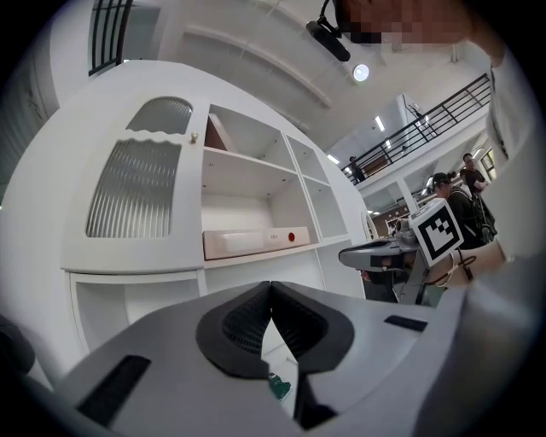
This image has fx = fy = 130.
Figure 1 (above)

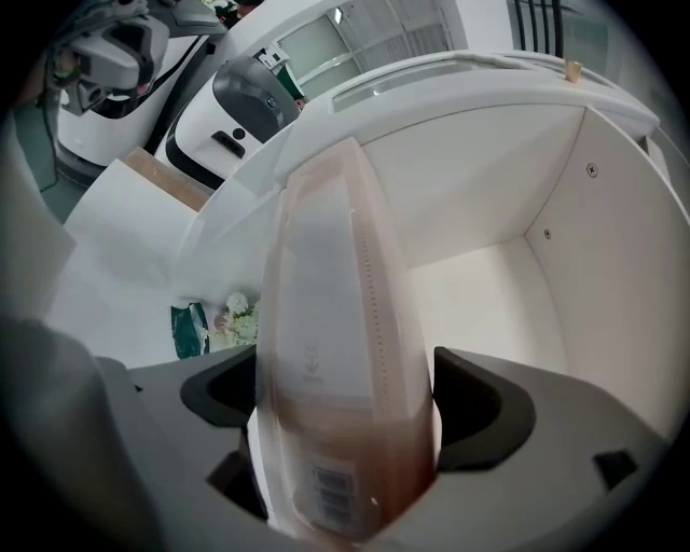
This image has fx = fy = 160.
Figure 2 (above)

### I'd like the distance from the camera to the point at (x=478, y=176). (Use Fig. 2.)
That's 11.3 centimetres.

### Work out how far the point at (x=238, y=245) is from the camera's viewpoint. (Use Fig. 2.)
It's about 19.6 centimetres away.

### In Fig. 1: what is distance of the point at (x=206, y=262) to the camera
The depth is 22.1 centimetres.

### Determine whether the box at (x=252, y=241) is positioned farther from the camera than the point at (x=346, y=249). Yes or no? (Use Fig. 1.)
Yes

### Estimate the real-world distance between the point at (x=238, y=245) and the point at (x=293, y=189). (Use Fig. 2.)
I get 14.1 centimetres.

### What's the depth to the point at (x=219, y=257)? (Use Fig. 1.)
The camera is 23.5 centimetres from the point at (x=219, y=257).

